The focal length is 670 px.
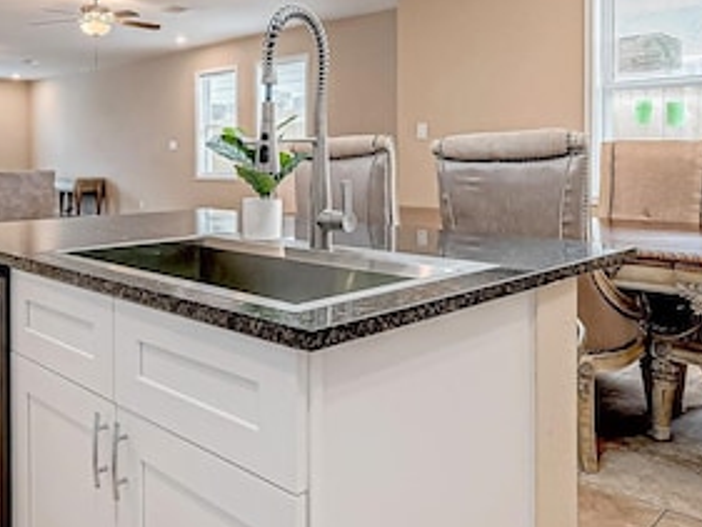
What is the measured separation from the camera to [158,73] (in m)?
9.27

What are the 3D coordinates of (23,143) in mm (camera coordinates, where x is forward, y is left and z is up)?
(11904, 6134, 2254)

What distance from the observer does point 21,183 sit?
602cm

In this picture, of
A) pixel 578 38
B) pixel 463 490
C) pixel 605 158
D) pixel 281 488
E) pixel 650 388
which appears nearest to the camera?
pixel 281 488

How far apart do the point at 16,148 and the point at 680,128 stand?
11384mm

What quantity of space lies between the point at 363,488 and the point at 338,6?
6386 millimetres

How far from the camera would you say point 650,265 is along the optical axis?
227cm

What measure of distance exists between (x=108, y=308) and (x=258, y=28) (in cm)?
694

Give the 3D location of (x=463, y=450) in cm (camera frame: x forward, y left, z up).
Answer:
(116, -17, -29)

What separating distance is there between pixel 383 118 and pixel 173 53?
3724 mm

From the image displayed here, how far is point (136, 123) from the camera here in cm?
976

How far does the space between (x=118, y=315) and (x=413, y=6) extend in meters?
4.53

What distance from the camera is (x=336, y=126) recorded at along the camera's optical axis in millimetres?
7311

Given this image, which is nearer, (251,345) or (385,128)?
(251,345)

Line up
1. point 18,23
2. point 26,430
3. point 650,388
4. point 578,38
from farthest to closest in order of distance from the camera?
point 18,23, point 578,38, point 650,388, point 26,430

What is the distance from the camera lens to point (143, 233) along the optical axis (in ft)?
5.66

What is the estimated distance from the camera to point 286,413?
0.89 meters

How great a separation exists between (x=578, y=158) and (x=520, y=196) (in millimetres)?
238

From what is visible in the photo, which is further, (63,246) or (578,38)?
(578,38)

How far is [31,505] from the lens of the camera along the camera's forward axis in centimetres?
149

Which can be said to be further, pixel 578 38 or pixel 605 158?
pixel 578 38

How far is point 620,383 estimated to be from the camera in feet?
11.5

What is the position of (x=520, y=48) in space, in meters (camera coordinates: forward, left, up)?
(4.48, -1.14, 1.47)
